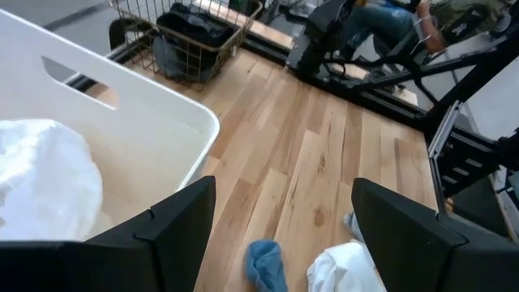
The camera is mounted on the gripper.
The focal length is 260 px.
### Looking at a transparency of this image from its reverse side, is the white cloth located at (341, 272) to the left or right?
Left

### Would rotating the camera to the right push the white cloth located at (341, 272) further from the centre of view?
No

